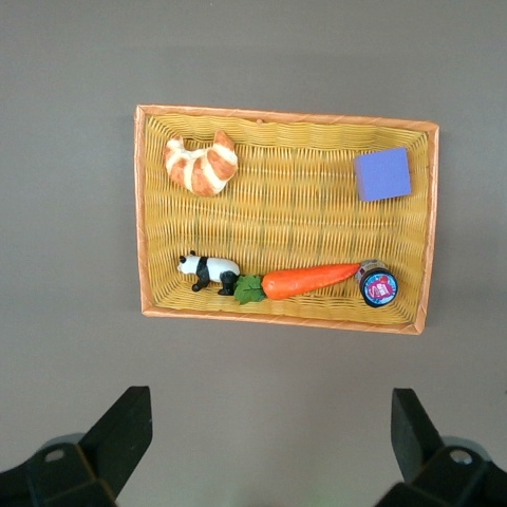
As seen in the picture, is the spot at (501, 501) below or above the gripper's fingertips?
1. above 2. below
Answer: 2. below
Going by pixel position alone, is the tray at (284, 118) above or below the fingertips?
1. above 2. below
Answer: 1. above
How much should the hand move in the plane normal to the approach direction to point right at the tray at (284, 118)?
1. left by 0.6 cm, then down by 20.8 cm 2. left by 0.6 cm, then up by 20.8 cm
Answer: 2. left by 0.6 cm, then up by 20.8 cm
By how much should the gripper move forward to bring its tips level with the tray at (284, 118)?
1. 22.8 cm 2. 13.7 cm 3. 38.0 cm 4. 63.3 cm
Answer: 3. 38.0 cm
